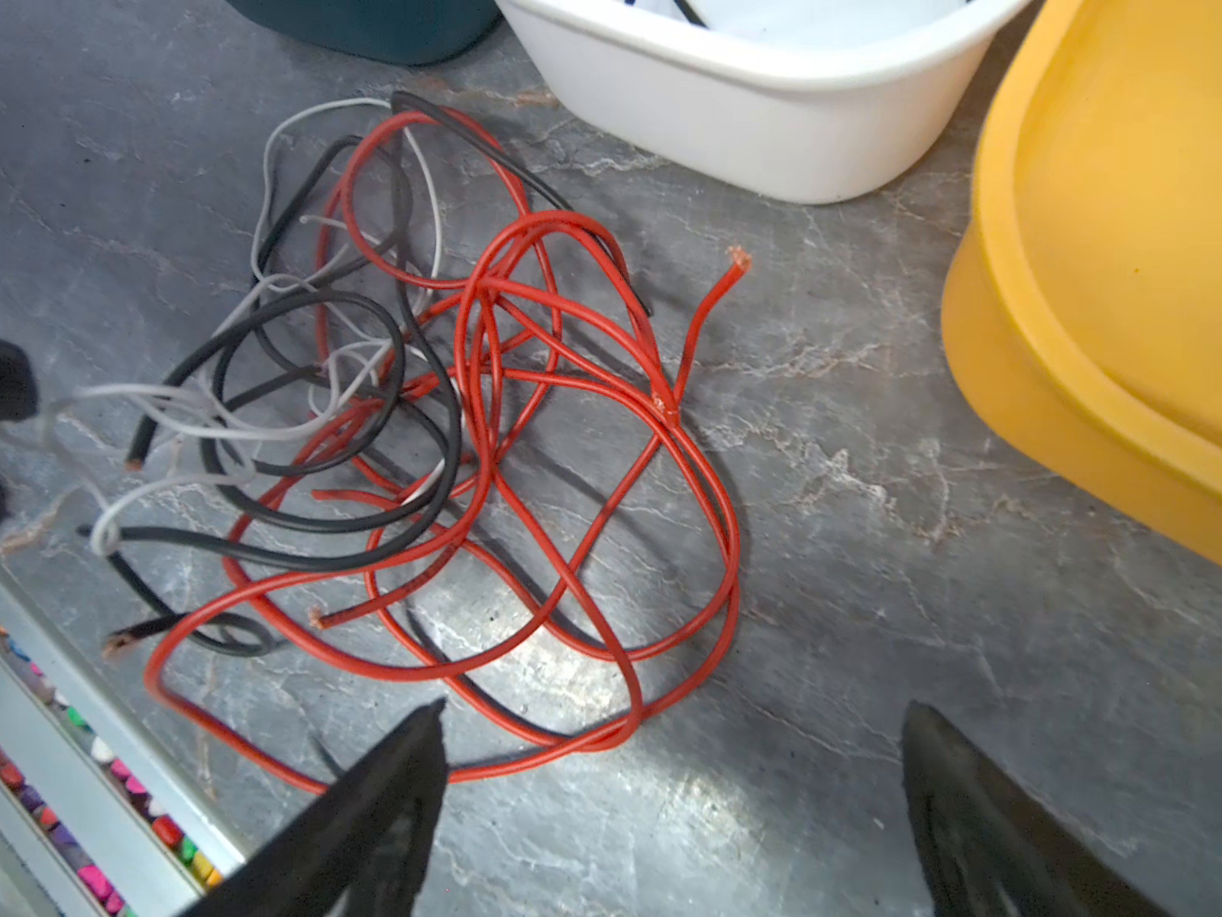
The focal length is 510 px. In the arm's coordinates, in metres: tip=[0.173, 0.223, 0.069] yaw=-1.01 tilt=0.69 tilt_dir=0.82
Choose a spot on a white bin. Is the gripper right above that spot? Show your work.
White bin: at (803, 122)
Where the gripper would land: (704, 668)
Offset right in the image ≈ 0.032 m
Offset up in the image ≈ 0.122 m
Image right, in the arm's axes = (cos(yaw), sin(yaw)) = (cos(-1.01), sin(-1.01)) = (0.532, -0.847)
Image up, in the arm's axes = (-sin(yaw), cos(yaw)) = (0.847, 0.532)
Move = offset right × image right + offset up × image up = 0.032 × (0.532, -0.847) + 0.122 × (0.847, 0.532) = (0.120, 0.038) m
New position = tip + move = (0.173, 0.223) + (0.120, 0.038) = (0.293, 0.261) m
Length of the move = √(0.120² + 0.038²) = 0.126 m
Lined up (within 0.02 m)? 0.126 ≥ 0.02, so no
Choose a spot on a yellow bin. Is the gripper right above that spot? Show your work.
Yellow bin: at (1170, 294)
Where the gripper would land: (704, 668)
Offset right in the image ≈ 0.130 m
Offset up in the image ≈ 0.093 m
Image right, in the arm's axes = (cos(yaw), sin(yaw)) = (cos(-1.01), sin(-1.01)) = (0.532, -0.847)
Image up, in the arm's axes = (-sin(yaw), cos(yaw)) = (0.847, 0.532)
Move = offset right × image right + offset up × image up = 0.130 × (0.532, -0.847) + 0.093 × (0.847, 0.532) = (0.148, -0.061) m
New position = tip + move = (0.173, 0.223) + (0.148, -0.061) = (0.321, 0.162) m
Length of the move = √(0.148² + (-0.061)²) = 0.160 m
Lined up (within 0.02 m)? 0.160 ≥ 0.02, so no
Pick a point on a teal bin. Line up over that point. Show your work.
Teal bin: at (406, 33)
Where the gripper would land: (704, 668)
Offset right in the image ≈ -0.101 m
Offset up in the image ≈ 0.202 m
Image right, in the arm's axes = (cos(yaw), sin(yaw)) = (cos(-1.01), sin(-1.01)) = (0.532, -0.847)
Image up, in the arm's axes = (-sin(yaw), cos(yaw)) = (0.847, 0.532)
Move = offset right × image right + offset up × image up = -0.101 × (0.532, -0.847) + 0.202 × (0.847, 0.532) = (0.117, 0.193) m
New position = tip + move = (0.173, 0.223) + (0.117, 0.193) = (0.290, 0.416) m
Length of the move = √(0.117² + 0.193²) = 0.226 m
Lined up before the move (within 0.02 m)? 0.226 ≥ 0.02, so no
